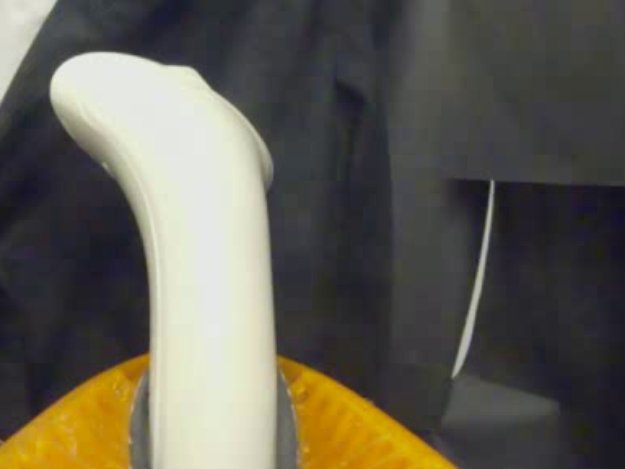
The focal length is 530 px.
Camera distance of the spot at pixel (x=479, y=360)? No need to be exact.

84 cm

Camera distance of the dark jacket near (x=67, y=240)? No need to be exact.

24 cm

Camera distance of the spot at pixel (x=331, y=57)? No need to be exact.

28 cm

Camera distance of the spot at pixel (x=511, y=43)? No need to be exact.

64 cm

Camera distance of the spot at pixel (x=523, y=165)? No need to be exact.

65 cm

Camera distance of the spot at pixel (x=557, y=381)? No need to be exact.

69 cm

